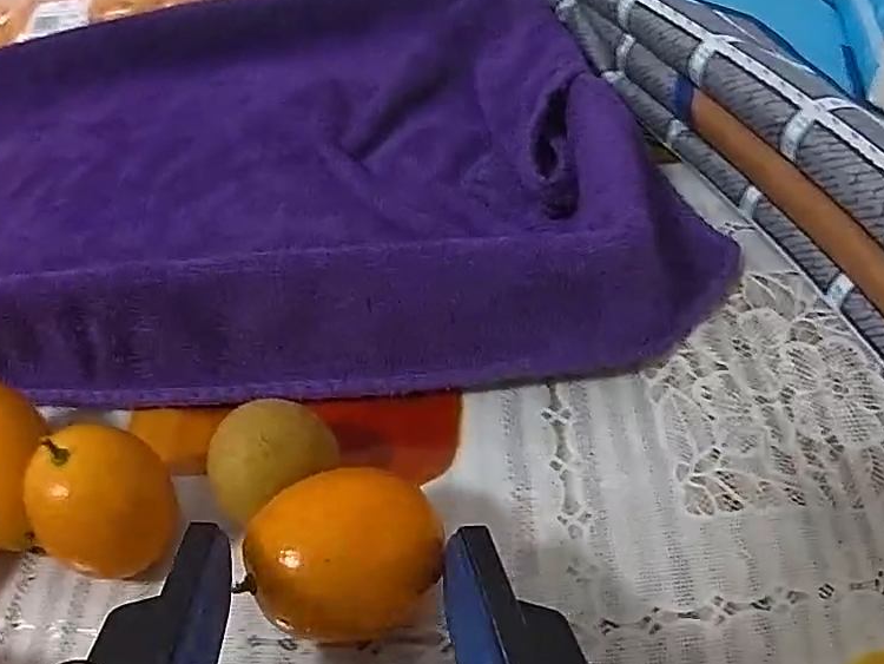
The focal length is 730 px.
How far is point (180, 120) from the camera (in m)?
0.289
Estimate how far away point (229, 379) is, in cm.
17.1
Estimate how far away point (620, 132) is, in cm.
18.0
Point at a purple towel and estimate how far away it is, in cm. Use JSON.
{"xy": [230, 196], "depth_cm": 23.9}
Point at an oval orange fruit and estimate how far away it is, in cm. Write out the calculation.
Location: (344, 556)
Opposite edges: (254, 592), (439, 521)
Size in the image = √((439 − 254)² + (592 − 521)²) = 198 px
Actual size ≈ 3.5 cm
Depth = focal length × actual size / size in the image = 730 × 3.5 / 198 = 12.9 cm
